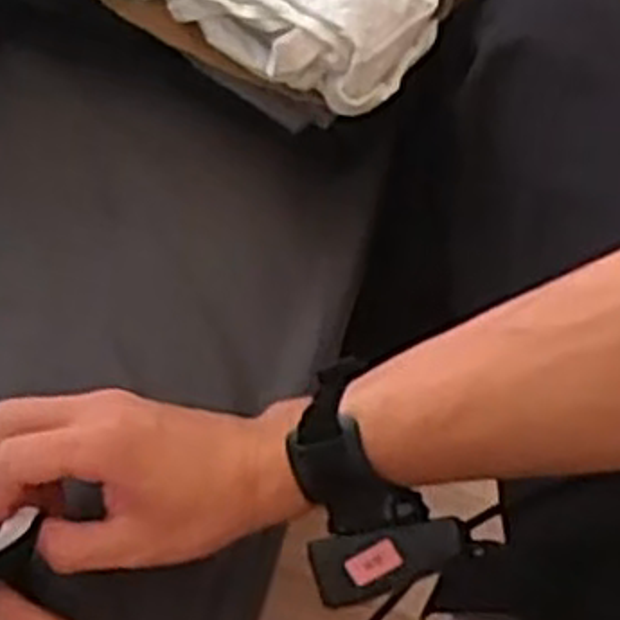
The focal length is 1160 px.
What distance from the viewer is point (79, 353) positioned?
645 millimetres

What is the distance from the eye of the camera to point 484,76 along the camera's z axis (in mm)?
627

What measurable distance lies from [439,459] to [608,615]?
0.110 meters

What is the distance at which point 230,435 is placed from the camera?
0.550 meters

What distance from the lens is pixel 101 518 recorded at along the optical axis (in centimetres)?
53.9

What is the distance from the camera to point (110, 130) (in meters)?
0.700

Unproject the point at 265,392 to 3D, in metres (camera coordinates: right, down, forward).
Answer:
(-0.026, 0.046, 0.655)

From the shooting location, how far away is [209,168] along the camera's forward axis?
705 mm

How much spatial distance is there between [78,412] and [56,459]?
2.6 centimetres

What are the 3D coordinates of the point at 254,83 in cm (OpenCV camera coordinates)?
(-3.3, -13.6, 69.2)

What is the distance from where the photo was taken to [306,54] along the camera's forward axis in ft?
2.058

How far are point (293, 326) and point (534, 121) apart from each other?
174 millimetres

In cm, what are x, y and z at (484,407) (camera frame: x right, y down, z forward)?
(7.0, 3.9, 49.4)

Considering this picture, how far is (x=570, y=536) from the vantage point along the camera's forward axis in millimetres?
585

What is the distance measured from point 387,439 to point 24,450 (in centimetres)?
16.0

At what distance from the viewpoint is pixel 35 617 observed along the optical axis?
21.46 inches

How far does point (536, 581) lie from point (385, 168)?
0.794 feet
